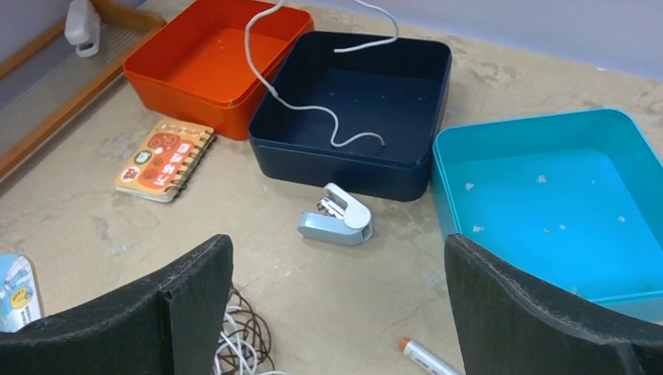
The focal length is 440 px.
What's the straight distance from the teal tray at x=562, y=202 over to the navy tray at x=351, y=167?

206 mm

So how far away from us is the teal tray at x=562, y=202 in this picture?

412 mm

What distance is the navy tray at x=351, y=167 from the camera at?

418 mm

